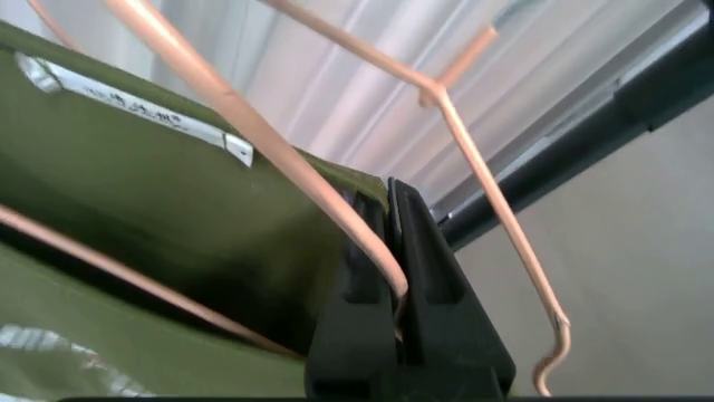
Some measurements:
Estimate the distance from the camera to the spot at pixel (x=627, y=362). No need to be exact.

Approx. 100 cm

Distance of the spot at pixel (x=584, y=264) from the lens? No need to be exact.

Approx. 111 cm

The spot at pixel (x=627, y=362) from the spot at pixel (x=600, y=304), distance? No need to be exact.

Approx. 16 cm

Compute the depth of the spot at pixel (x=600, y=304) in camera coordinates. No need to be exact.

Approx. 106 cm

depth of the spot at pixel (x=348, y=68)
No need to be exact.

Approx. 97 cm

quick q: the spot at pixel (x=588, y=47) farther from cam than the spot at pixel (x=494, y=283)? (Y/N)

N

What distance separates the spot at pixel (x=527, y=88) from the camera? No need to be exact.

Approx. 122 cm

Find the distance between the spot at pixel (x=588, y=47) and the spot at pixel (x=348, y=68). No need to be exact.

Approx. 74 cm

